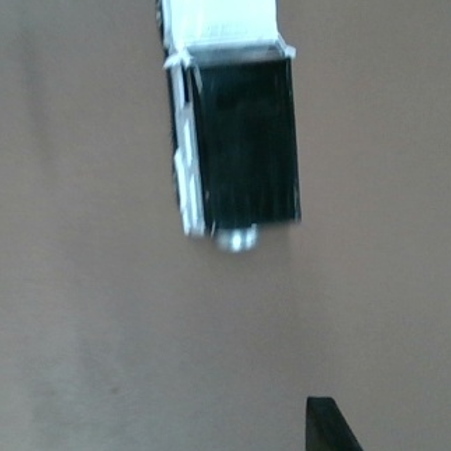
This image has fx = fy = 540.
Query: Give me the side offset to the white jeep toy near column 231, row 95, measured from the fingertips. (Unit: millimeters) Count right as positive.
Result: 29
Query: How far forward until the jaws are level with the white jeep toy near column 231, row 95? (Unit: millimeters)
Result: 59
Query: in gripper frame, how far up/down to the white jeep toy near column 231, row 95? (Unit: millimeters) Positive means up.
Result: 101
